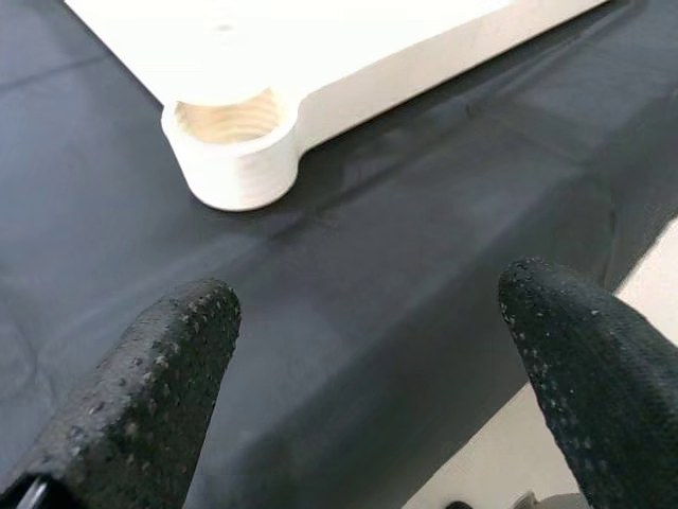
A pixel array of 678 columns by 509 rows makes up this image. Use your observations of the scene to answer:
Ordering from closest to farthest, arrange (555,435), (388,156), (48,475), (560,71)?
(48,475)
(555,435)
(388,156)
(560,71)

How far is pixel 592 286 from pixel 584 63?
27.5 cm

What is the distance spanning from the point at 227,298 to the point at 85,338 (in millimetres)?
93

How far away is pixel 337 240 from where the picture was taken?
0.19 metres

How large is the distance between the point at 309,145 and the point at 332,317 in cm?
9.3

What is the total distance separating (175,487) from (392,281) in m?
0.12

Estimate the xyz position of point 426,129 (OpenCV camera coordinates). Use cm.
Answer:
(4.7, -7.0, 24.0)

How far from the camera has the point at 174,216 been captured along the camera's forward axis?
0.631 feet

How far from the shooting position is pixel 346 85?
0.684 ft

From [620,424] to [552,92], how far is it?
256mm

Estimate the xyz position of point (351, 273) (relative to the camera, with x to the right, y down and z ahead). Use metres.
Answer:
(0.003, 0.007, 0.181)

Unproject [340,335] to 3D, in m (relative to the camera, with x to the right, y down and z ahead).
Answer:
(-0.001, 0.030, 0.163)

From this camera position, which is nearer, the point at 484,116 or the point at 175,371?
the point at 175,371

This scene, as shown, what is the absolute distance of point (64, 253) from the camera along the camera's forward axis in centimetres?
17.6

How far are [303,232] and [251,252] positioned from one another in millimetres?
25

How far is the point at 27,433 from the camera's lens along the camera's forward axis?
12.9 centimetres

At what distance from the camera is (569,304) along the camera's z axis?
0.08 m

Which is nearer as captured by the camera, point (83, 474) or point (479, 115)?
point (83, 474)

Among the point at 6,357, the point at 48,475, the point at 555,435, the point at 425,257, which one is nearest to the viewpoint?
the point at 48,475

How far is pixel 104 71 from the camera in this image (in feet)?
0.84

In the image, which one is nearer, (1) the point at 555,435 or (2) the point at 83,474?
(2) the point at 83,474

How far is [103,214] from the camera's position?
7.50 inches

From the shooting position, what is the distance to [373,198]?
20.8 centimetres
